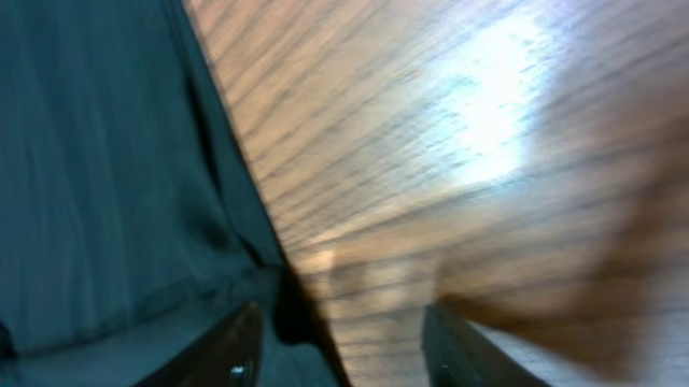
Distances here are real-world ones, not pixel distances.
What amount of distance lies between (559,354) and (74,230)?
0.267 m

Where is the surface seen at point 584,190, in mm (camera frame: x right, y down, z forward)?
(55, 0, 78)

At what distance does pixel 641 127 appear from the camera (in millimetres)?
71

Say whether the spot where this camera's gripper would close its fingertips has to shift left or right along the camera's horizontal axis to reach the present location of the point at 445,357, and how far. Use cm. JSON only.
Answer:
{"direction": "right", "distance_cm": 2.3}

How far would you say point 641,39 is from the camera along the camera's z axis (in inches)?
2.70

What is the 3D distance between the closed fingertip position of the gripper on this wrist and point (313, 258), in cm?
3.3

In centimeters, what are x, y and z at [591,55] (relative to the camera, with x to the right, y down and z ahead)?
(5.3, -2.9, 7.3)

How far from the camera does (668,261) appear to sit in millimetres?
73

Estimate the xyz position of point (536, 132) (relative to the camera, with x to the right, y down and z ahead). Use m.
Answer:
(0.046, -0.014, 0.081)

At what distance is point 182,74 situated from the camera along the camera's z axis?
144 millimetres

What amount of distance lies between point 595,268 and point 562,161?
2.6 cm

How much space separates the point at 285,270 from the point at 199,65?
88 mm

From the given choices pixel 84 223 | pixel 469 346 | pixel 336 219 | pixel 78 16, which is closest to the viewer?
pixel 469 346

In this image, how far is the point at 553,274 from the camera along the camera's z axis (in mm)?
85

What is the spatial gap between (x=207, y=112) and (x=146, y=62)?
45 mm

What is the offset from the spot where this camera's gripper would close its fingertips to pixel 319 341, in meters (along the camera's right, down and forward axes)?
(-0.008, 0.021, 0.035)

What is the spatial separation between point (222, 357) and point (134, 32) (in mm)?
155

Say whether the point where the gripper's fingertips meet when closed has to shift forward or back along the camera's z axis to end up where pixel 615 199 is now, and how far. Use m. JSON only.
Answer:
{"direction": "back", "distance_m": 0.019}

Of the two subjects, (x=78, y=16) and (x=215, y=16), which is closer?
(x=215, y=16)

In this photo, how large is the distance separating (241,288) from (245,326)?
0.062 meters

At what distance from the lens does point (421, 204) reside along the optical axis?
99 millimetres

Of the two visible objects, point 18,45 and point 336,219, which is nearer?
point 336,219

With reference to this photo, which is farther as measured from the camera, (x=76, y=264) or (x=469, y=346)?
(x=76, y=264)

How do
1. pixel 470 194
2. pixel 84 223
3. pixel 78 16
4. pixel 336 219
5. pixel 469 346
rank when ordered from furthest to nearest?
1. pixel 84 223
2. pixel 78 16
3. pixel 336 219
4. pixel 470 194
5. pixel 469 346

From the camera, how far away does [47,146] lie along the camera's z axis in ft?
0.744

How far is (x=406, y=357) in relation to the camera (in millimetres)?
111

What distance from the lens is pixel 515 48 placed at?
0.263 feet
